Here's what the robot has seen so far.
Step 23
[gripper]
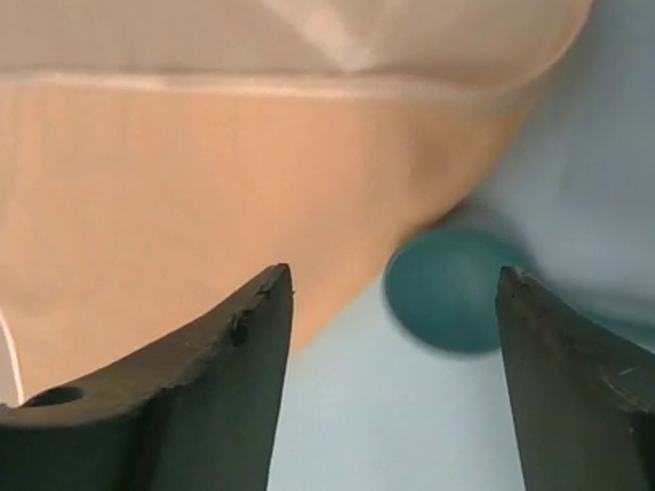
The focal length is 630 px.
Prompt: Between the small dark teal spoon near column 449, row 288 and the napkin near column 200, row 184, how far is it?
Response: 5.0 in

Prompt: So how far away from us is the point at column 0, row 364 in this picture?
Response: 19.6 in

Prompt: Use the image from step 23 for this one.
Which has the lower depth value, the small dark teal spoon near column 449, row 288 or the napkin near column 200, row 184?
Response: The small dark teal spoon

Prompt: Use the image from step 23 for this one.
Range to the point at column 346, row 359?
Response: 9.6 in

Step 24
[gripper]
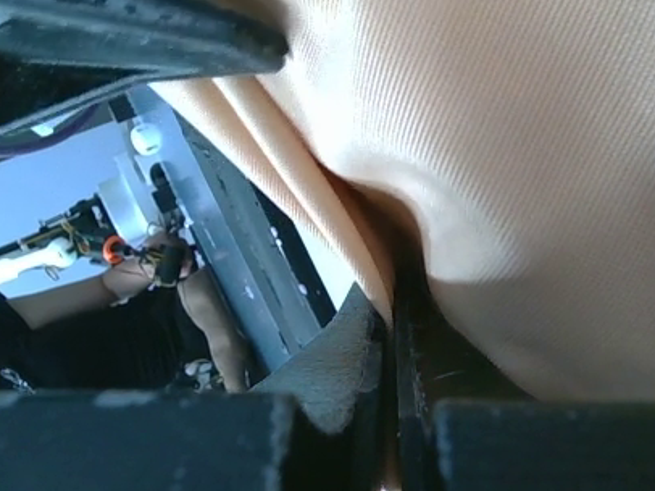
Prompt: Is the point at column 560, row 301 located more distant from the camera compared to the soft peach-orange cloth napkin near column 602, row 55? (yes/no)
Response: Yes

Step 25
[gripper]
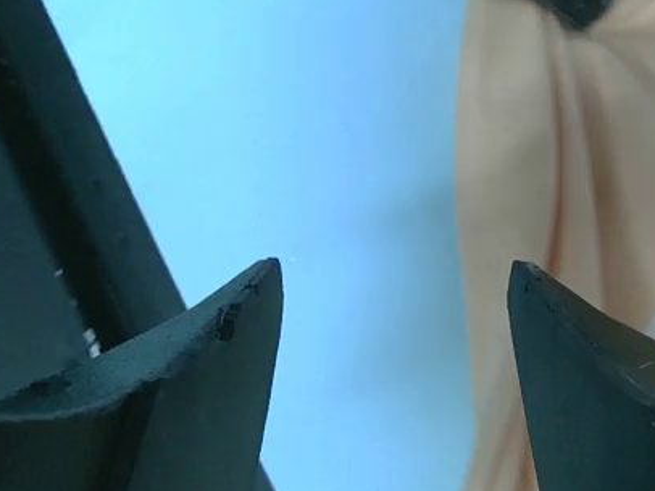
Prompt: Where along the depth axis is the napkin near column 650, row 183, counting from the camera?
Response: 8.2 in

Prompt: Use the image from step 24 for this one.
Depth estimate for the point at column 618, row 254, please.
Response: 3.2 in

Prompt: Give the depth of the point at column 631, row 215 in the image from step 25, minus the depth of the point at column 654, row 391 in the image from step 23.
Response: 5.4 in

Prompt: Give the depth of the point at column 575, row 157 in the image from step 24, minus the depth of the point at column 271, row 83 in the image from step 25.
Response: -6.5 in

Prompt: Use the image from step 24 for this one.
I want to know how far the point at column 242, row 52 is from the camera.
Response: 4.2 in

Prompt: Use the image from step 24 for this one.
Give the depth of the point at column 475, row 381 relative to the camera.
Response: 3.2 in

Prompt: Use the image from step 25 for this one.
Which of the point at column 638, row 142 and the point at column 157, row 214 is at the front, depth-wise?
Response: The point at column 638, row 142

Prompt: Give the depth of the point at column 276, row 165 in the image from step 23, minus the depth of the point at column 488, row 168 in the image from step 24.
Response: 5.7 in

